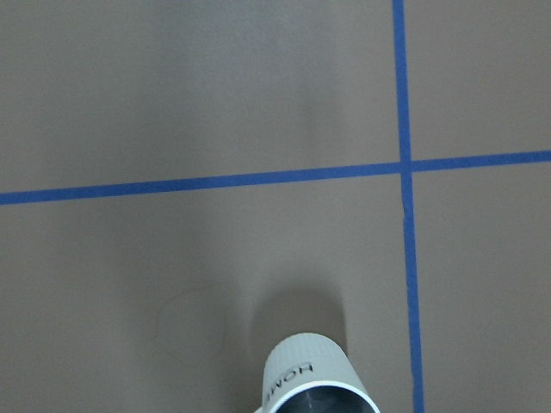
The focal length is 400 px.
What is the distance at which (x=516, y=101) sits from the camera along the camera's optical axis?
34.7 centimetres

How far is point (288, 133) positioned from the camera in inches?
13.60

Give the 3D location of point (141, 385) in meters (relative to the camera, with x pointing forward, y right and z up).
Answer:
(0.356, -0.121, -0.161)

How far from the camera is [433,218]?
35.2 centimetres

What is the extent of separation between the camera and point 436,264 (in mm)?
354

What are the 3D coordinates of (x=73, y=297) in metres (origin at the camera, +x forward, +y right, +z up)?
(0.350, -0.179, -0.081)

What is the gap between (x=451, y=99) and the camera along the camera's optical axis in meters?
0.346

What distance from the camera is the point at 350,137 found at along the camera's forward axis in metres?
0.347

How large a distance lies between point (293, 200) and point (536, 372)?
0.273 metres

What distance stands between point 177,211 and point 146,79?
116 mm

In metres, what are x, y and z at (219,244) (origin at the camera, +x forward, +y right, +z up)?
(0.350, -0.051, -0.035)

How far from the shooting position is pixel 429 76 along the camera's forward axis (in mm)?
345

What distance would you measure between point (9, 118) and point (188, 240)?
0.607 feet

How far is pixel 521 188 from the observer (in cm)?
35.2

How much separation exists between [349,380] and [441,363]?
0.439 ft

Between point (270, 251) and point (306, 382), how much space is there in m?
0.118

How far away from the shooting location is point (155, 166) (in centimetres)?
34.5

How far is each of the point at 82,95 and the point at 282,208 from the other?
0.647ft
